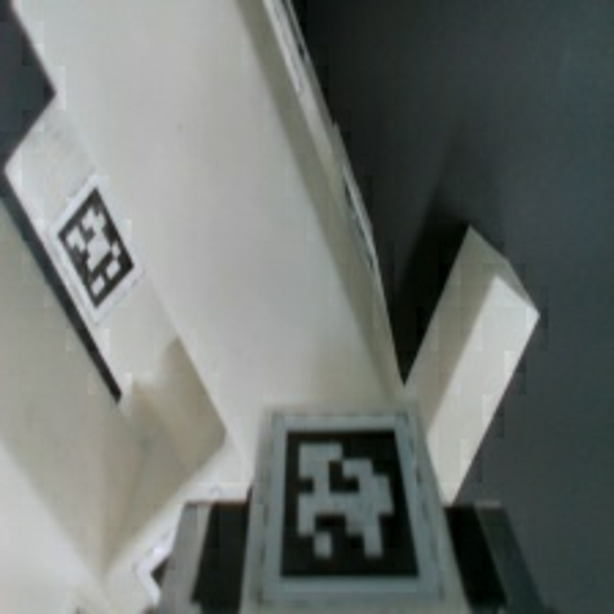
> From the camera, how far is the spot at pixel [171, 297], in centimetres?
8.4 centimetres, roughly.
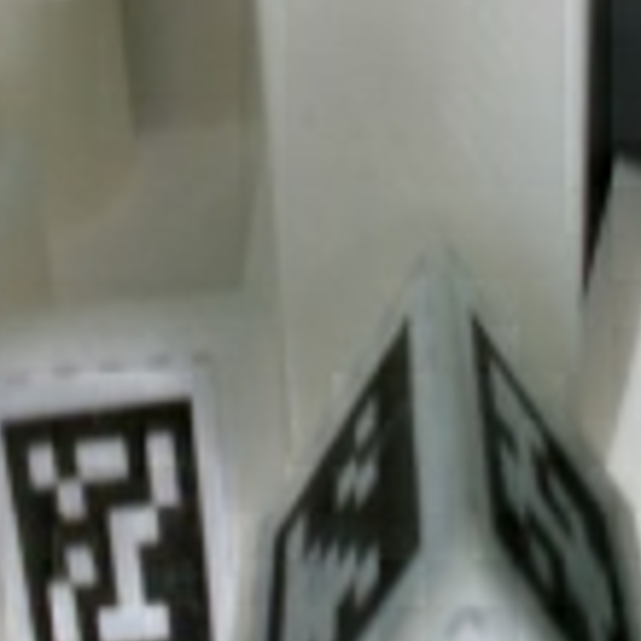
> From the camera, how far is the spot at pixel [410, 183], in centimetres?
9.1 centimetres, roughly.
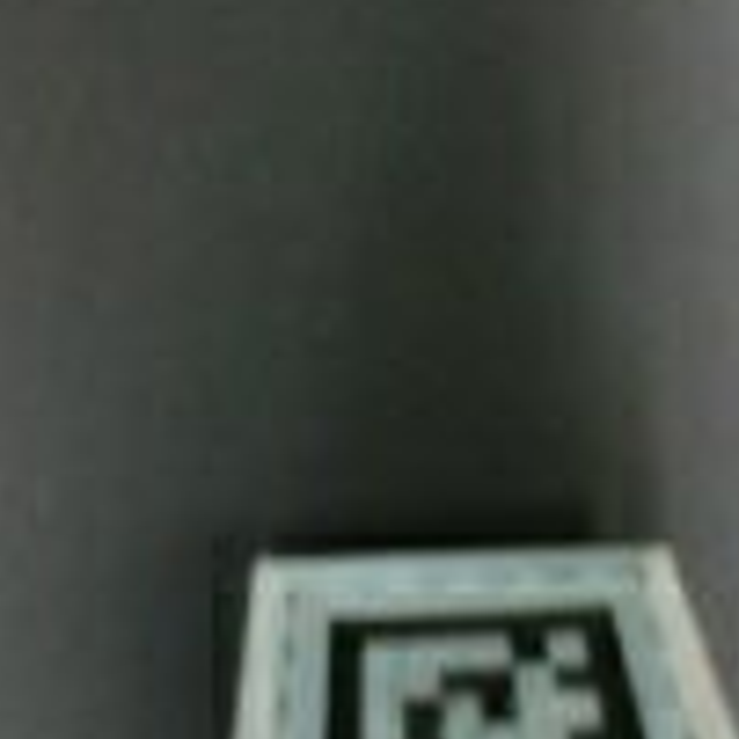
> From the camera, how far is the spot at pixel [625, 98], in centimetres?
8.4 centimetres, roughly.
